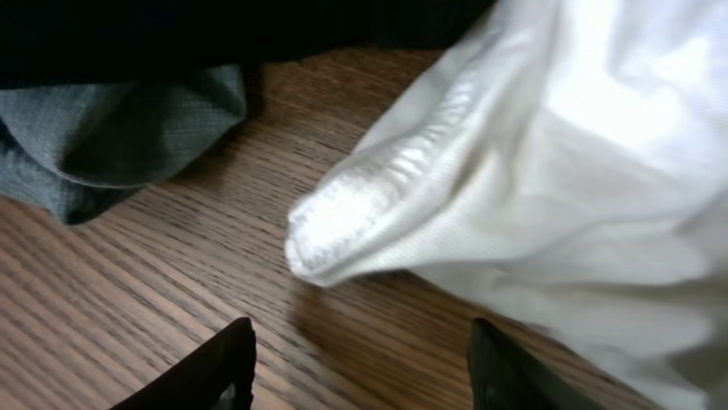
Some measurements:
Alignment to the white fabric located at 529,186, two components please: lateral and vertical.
3.7 cm to the right, 4.1 cm up
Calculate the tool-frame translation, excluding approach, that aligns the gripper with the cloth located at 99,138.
5.9 cm to the left, 5.0 cm up
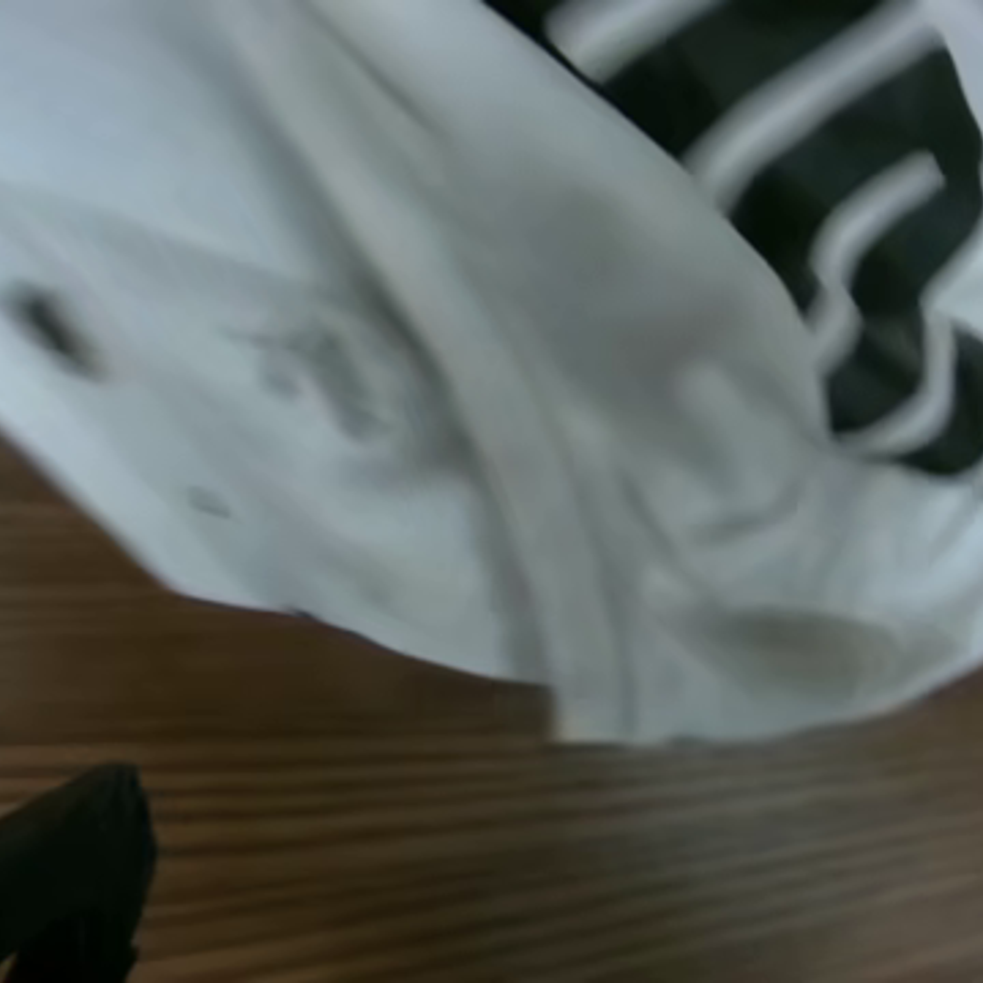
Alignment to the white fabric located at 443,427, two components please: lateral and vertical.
2.2 cm to the left, 1.6 cm up
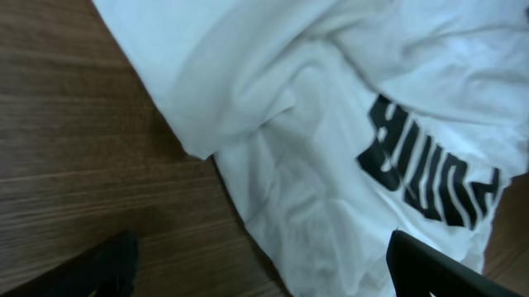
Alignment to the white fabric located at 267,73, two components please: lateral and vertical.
0.2 cm to the right, 4.3 cm up
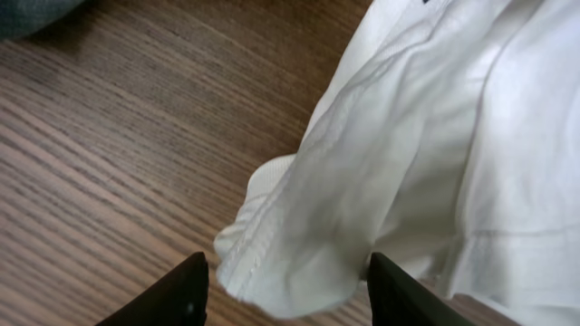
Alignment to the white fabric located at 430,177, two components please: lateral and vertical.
5.5 cm to the right, 1.8 cm up
